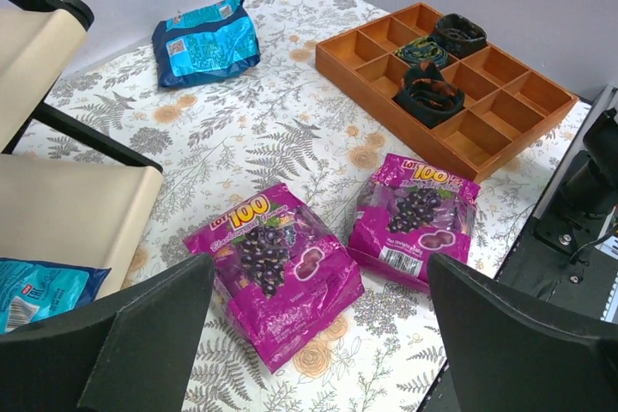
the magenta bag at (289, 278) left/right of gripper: Left
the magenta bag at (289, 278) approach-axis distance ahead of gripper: 10.5 cm
